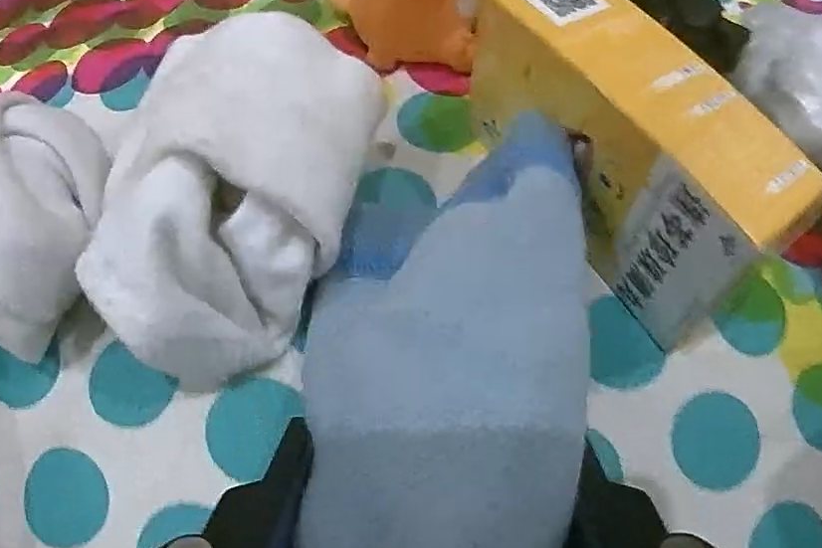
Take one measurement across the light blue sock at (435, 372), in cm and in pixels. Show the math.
True size ≈ 5.2 cm
Opposite edges: (303, 368), (588, 378)
Apparent size = √((588 - 303)² + (378 - 368)²) = 285 px
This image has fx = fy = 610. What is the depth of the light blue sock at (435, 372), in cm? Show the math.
Depth = focal length × true size / apparent size = 610 × 5.2 / 285 = 11.1 cm
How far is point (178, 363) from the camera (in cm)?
11.8
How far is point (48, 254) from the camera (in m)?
0.110
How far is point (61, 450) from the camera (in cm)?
12.3
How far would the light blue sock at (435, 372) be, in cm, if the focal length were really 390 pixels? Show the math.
Depth = focal length × true size / apparent size = 390 × 5.2 / 285 = 7.1 cm
